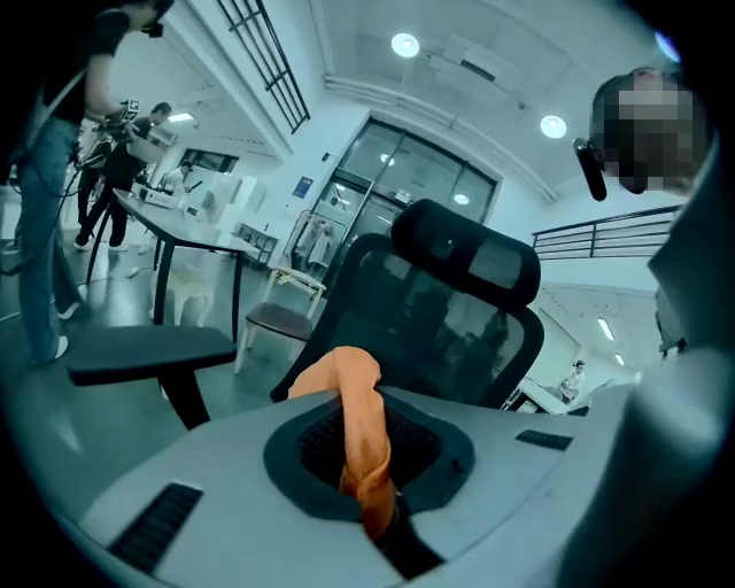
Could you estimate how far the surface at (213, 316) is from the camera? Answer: 123.0 centimetres
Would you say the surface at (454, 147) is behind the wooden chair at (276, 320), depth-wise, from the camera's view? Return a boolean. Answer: true
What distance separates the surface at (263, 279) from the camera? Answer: 278.5 centimetres
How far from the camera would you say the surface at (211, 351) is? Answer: 22.2 centimetres
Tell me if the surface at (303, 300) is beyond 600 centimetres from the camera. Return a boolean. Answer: false
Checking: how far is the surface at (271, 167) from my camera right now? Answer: 300.9 centimetres
